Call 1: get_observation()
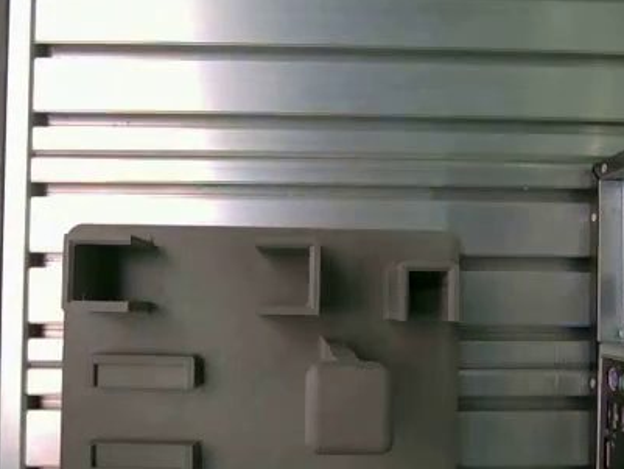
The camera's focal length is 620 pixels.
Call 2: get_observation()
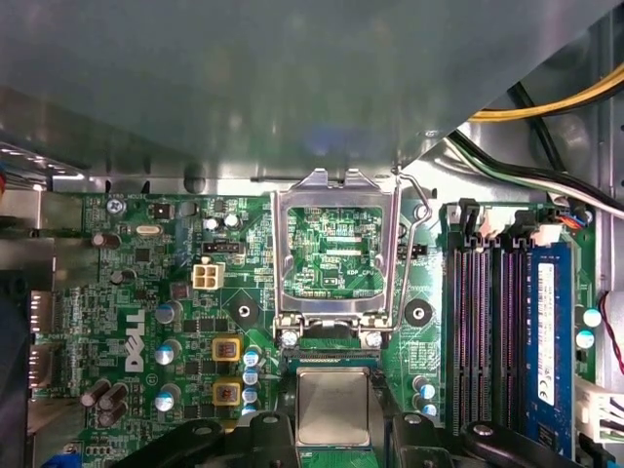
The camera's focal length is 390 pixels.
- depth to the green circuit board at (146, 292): 165 mm
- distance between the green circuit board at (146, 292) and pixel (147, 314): 9 mm
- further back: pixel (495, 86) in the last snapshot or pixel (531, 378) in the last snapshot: Pixel (531, 378) in the last snapshot
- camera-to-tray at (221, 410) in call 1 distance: 334 mm
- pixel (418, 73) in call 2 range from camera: 68 mm
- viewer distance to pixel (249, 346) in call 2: 166 mm
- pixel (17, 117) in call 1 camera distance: 358 mm
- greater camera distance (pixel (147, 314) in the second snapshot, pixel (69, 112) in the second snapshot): Pixel (147, 314) in the second snapshot
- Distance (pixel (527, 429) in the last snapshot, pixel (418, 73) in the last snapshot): 160 mm
